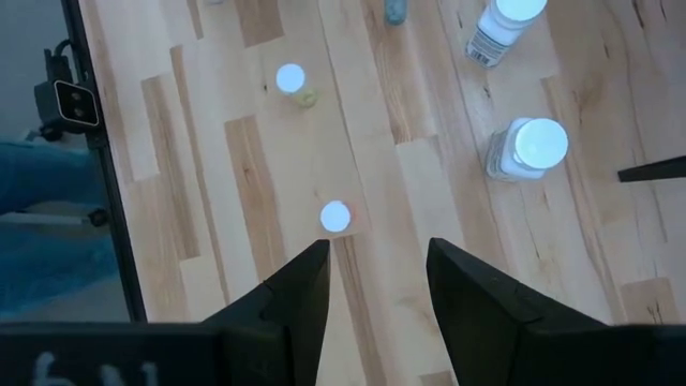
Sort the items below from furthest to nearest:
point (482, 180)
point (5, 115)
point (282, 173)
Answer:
point (5, 115) → point (282, 173) → point (482, 180)

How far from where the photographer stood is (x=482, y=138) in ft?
1.156

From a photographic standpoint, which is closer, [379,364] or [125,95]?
[379,364]

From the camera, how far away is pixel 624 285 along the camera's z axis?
33.4cm

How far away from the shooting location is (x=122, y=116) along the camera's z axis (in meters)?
0.403

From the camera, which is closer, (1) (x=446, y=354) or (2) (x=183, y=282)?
(1) (x=446, y=354)

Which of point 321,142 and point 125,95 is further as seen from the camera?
point 125,95

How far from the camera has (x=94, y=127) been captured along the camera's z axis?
1.278ft

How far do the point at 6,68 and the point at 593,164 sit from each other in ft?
5.764

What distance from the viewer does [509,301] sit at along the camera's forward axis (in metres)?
0.067

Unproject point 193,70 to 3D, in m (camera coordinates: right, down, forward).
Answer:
(-0.176, -0.144, 0.393)

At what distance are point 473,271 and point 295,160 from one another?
0.314 metres

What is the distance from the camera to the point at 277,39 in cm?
38.1

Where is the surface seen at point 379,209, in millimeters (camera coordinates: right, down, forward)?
(33, 14, 365)

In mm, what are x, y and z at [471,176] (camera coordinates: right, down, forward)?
(125, -21, 353)

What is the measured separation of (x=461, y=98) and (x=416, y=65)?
5.7 cm

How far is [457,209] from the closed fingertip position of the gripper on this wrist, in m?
0.266

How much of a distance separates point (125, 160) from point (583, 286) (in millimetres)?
513

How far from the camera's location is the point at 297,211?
0.376m

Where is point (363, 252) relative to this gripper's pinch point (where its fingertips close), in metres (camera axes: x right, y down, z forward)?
(0.006, 0.040, 0.258)

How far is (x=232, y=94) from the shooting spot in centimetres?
38.7

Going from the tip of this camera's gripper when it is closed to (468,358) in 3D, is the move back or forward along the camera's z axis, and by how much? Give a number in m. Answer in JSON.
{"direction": "back", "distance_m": 0.031}

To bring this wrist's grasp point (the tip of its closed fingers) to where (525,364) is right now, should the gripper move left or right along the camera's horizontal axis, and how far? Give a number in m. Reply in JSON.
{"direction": "right", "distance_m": 0.019}

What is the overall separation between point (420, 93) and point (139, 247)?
0.360 m

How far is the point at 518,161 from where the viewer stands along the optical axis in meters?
0.272

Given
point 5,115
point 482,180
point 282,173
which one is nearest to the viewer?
point 482,180

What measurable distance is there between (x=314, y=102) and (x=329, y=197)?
10.3 cm
